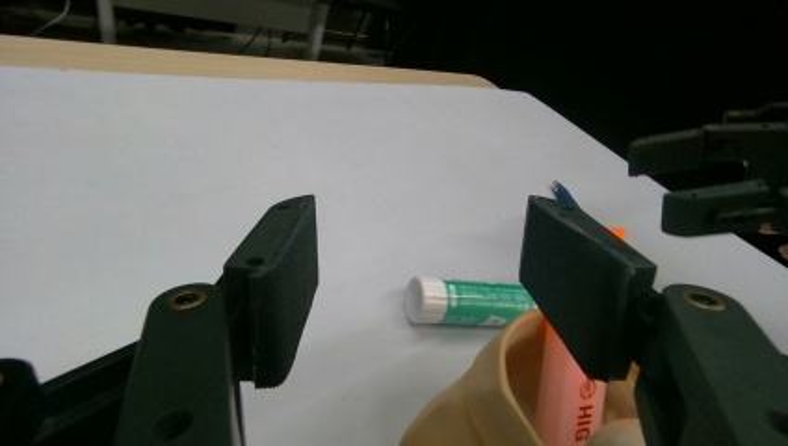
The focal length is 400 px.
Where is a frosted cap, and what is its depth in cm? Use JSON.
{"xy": [428, 298], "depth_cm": 21.1}
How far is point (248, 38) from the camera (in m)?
1.924
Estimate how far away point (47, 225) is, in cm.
19.5
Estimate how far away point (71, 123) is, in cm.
25.3
